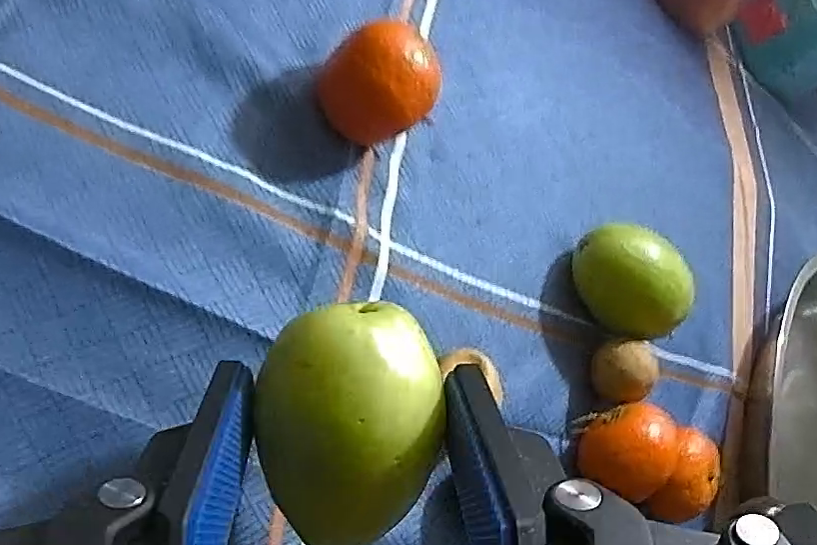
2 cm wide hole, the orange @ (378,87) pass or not Nope
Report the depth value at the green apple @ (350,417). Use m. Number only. 0.102
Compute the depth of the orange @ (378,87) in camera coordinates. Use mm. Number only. 172
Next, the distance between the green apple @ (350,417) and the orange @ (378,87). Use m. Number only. 0.101
